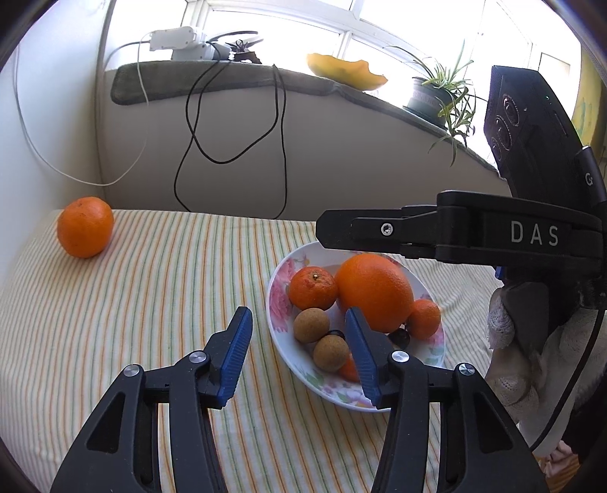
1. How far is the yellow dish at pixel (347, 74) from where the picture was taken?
335 millimetres
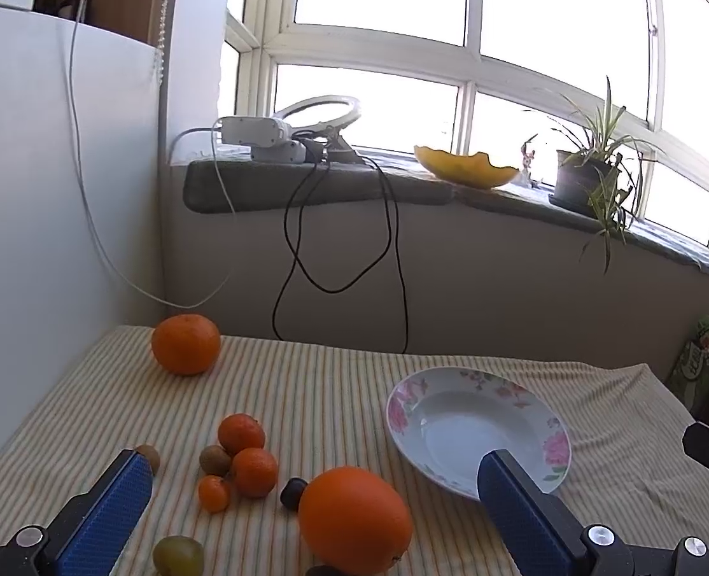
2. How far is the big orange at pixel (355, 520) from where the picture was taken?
185 millimetres
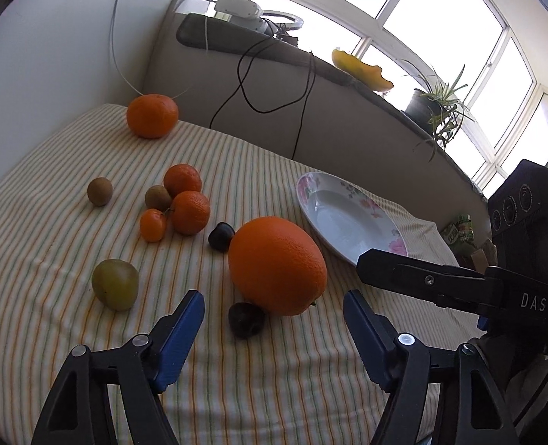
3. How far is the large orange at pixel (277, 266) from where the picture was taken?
136 millimetres
